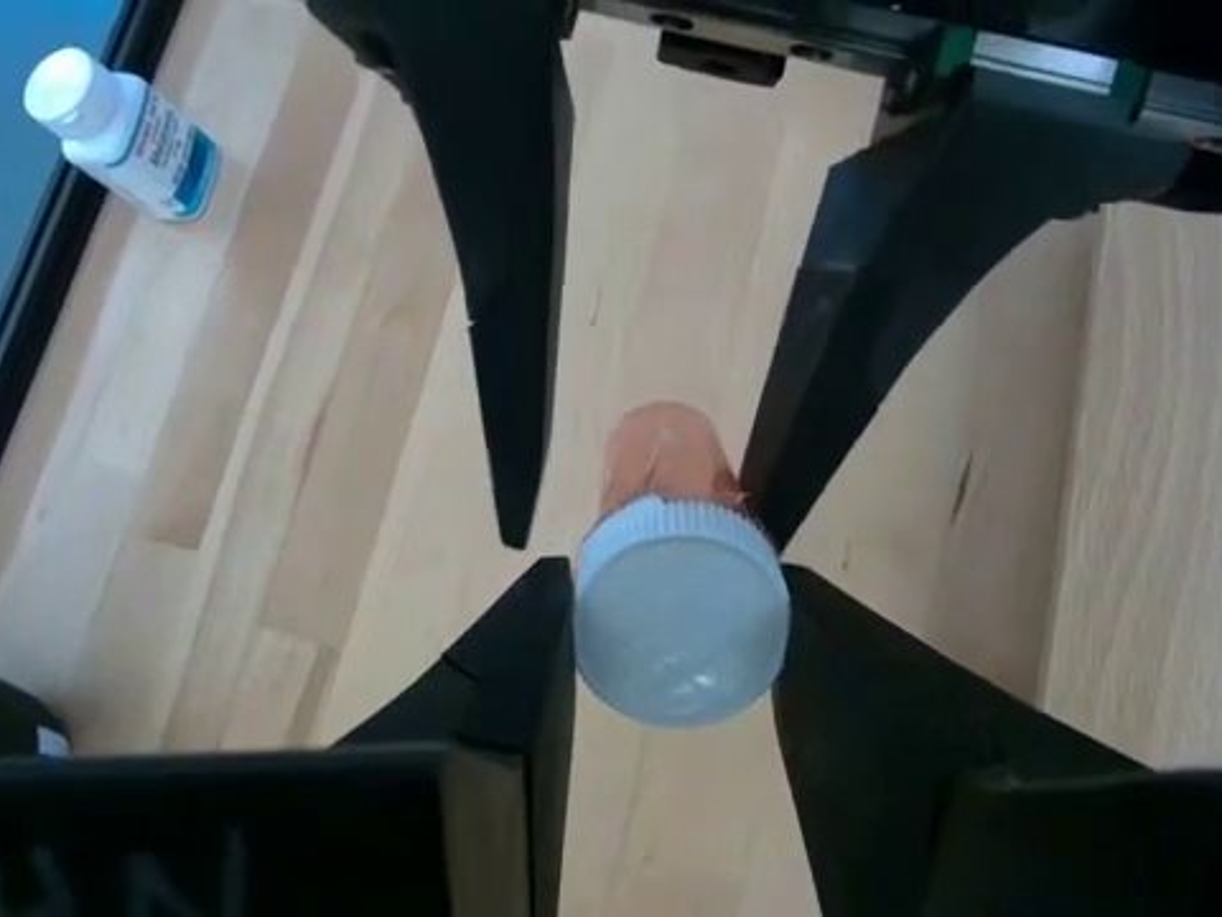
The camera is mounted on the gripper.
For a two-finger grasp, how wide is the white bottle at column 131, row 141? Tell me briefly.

Maybe 5.3cm.

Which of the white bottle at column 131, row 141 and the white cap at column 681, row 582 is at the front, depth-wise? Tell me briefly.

Going with the white cap.

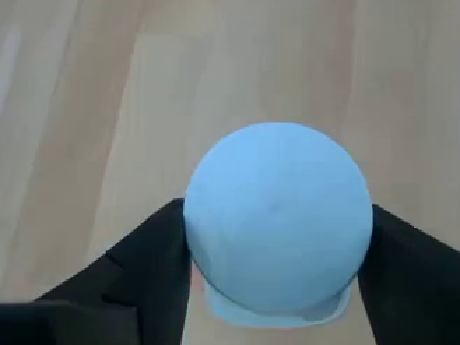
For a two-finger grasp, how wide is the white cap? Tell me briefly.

Maybe 3.7cm.

